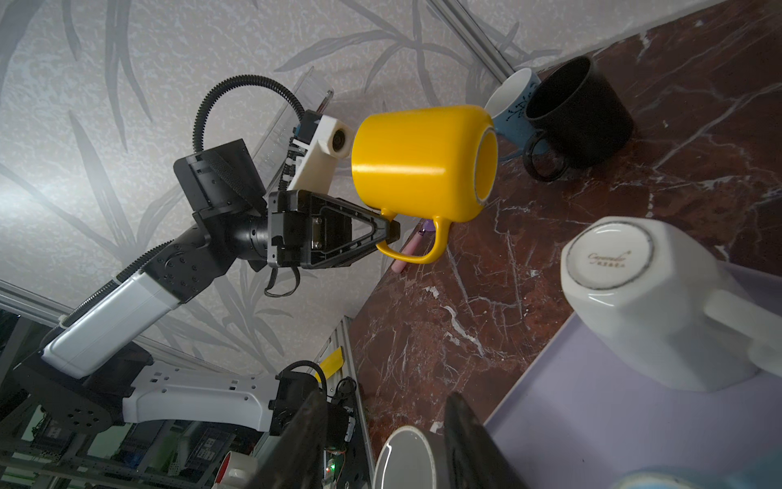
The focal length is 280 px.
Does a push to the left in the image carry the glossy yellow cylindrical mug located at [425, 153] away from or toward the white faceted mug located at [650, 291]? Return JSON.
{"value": "away from"}

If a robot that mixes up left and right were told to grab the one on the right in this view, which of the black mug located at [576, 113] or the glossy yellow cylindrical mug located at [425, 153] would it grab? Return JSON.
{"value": "the glossy yellow cylindrical mug"}

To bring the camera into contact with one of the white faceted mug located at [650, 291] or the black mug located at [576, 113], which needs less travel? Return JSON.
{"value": "the white faceted mug"}

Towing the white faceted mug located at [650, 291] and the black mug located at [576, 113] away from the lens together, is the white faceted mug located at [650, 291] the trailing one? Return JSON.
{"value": "yes"}

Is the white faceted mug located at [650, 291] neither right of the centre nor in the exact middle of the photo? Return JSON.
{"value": "no"}

